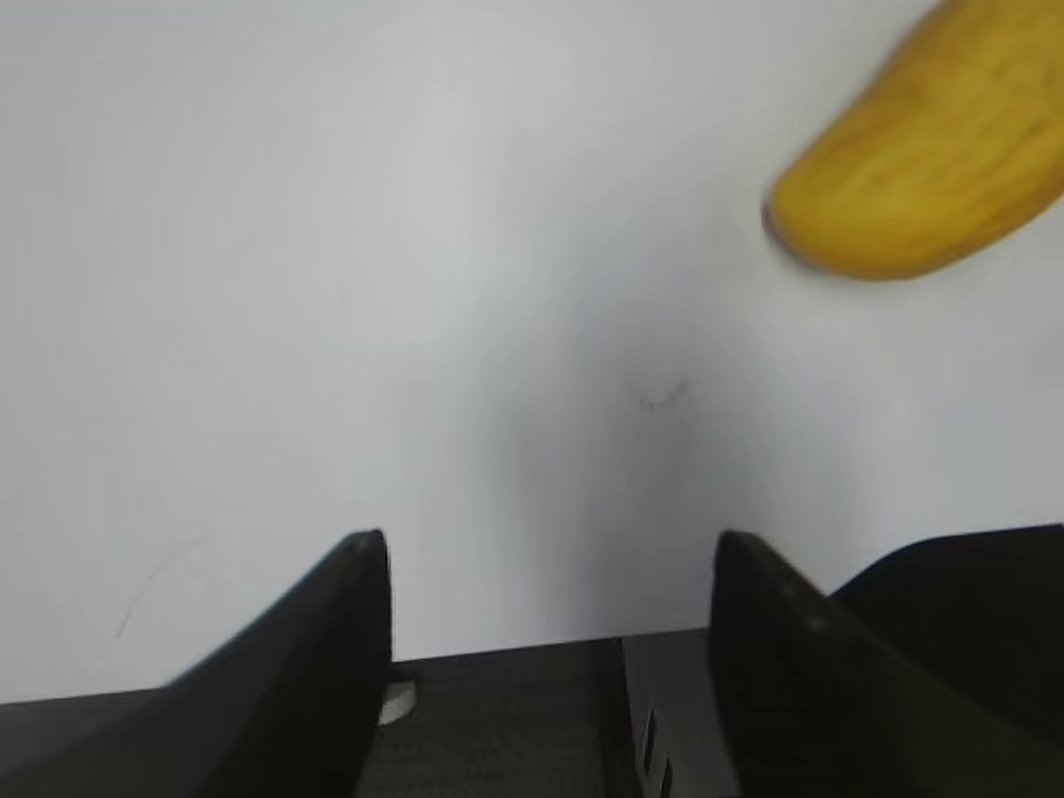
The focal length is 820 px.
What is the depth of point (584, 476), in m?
0.27
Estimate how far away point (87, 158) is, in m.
0.25
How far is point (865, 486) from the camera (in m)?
0.28
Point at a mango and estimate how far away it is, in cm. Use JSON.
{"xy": [923, 158], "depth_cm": 21.9}
